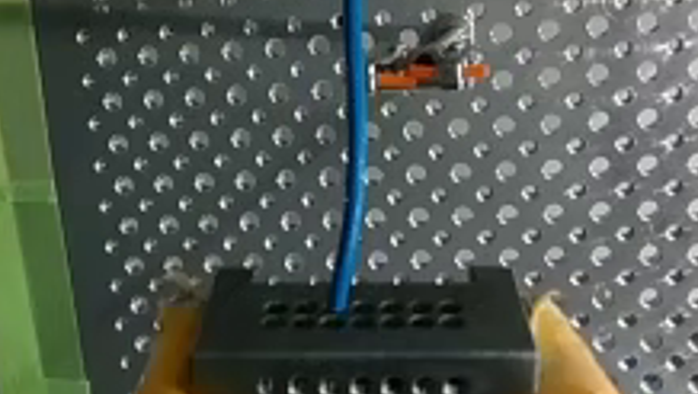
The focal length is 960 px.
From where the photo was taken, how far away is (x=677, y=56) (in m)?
0.40

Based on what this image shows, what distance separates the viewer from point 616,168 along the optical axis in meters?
0.42

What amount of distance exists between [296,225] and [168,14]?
112mm

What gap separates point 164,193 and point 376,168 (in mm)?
102

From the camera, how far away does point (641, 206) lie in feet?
1.38

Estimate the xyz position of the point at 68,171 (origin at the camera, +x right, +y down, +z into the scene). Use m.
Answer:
(-0.134, -0.012, 0.461)

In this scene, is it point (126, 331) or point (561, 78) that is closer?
point (561, 78)

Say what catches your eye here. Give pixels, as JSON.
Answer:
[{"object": "connector", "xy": [363, 331]}, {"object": "blue cable", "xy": [353, 36]}]

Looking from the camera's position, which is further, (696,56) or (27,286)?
(27,286)

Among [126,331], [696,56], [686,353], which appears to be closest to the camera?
[696,56]

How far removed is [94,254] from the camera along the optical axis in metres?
0.47

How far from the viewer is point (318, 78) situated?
0.43 m

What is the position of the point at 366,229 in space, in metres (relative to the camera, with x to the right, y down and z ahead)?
(0.008, 0.015, 0.442)

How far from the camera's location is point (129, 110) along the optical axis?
449 millimetres

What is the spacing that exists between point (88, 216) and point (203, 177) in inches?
2.42

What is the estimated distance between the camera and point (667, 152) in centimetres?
41.2

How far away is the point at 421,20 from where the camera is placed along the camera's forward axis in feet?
1.37

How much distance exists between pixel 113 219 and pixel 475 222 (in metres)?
0.17
